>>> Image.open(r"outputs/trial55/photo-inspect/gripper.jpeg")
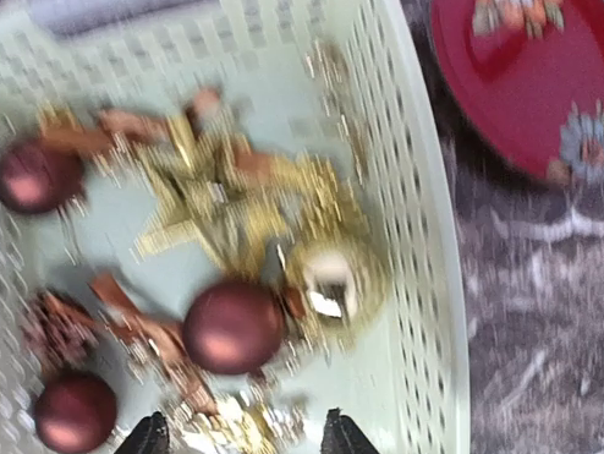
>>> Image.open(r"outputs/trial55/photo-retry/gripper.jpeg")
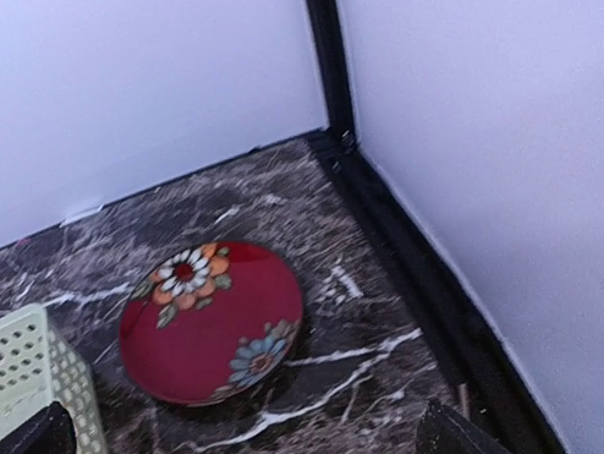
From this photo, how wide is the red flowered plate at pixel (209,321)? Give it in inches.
about 6.1 inches

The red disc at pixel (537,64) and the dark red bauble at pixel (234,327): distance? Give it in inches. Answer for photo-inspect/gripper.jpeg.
about 8.8 inches

